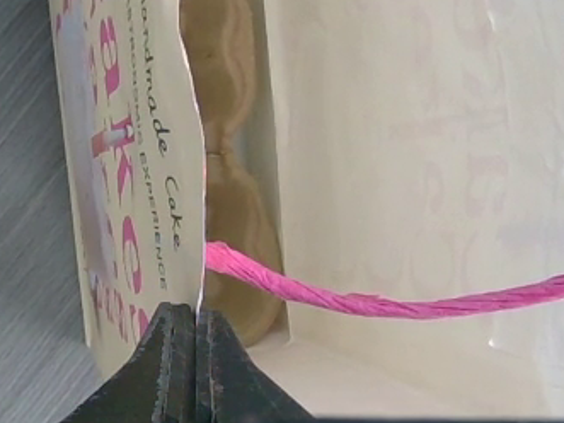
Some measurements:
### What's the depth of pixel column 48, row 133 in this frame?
372 mm.

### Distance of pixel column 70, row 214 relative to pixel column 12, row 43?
101 mm.

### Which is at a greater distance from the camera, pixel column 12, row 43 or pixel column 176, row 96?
Pixel column 12, row 43.

